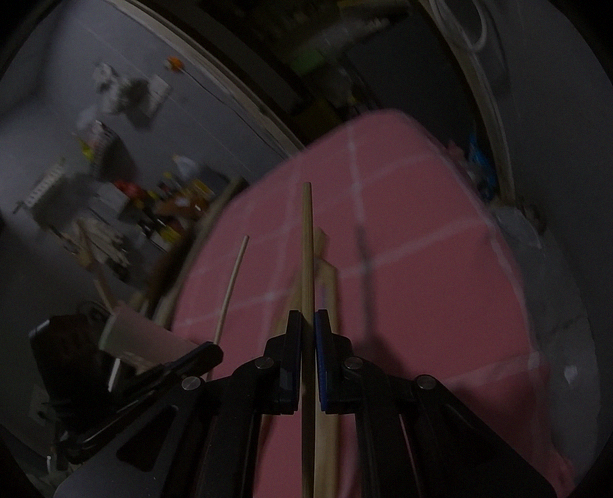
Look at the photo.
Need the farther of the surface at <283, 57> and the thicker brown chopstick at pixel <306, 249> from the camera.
surface at <283, 57>
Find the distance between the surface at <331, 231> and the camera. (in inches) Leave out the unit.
9.2
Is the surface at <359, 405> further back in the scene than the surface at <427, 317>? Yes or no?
No
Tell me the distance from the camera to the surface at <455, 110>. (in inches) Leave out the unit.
31.2
